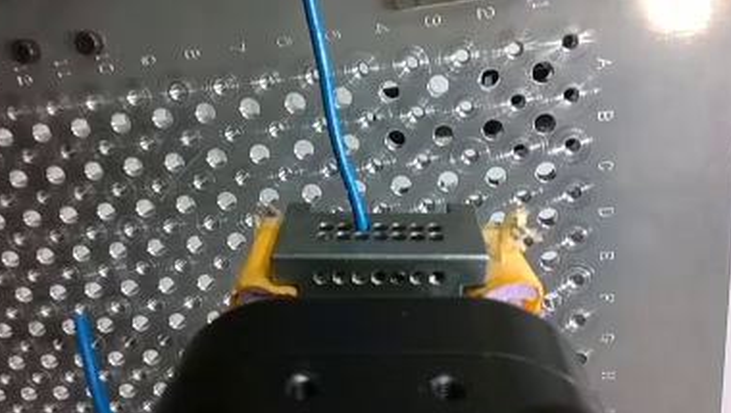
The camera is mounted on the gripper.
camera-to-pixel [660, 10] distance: 227 mm
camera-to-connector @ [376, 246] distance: 112 mm
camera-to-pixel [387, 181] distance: 257 mm
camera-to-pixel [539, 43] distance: 235 mm
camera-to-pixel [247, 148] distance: 258 mm
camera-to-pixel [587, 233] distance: 264 mm
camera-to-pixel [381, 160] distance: 254 mm
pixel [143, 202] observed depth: 274 mm
